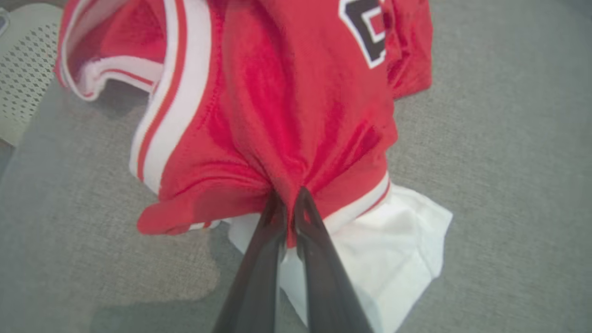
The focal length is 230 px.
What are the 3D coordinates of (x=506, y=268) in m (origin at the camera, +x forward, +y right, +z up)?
(0.138, 0.133, -0.065)

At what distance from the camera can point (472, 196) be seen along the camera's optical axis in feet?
0.47

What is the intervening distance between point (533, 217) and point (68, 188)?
0.29 meters

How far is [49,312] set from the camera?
0.345ft

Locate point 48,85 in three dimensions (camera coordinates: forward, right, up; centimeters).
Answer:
(13.2, -14.9, 4.9)

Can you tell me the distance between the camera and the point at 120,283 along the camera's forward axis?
11.0 centimetres

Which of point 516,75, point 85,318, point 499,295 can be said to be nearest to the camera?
point 85,318

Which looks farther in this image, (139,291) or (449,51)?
(449,51)

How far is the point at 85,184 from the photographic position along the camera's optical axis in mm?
120

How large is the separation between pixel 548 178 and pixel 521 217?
4.3cm

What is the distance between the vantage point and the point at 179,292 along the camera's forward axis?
0.11 m

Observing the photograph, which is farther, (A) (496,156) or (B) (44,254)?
(A) (496,156)

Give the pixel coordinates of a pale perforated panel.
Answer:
[19, 77]

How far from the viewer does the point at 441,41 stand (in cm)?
17.4

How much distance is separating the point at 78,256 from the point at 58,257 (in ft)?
0.04

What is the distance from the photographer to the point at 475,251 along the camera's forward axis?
0.449ft

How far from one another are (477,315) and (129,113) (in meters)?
0.24

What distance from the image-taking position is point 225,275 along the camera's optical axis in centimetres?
11.6
